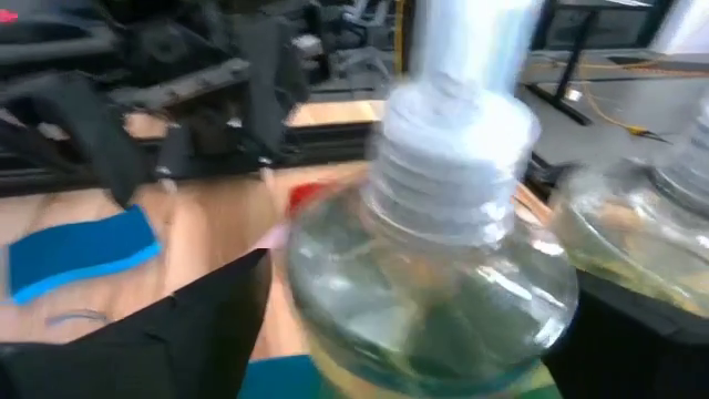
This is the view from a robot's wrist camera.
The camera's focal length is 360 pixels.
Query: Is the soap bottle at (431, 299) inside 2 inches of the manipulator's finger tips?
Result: yep
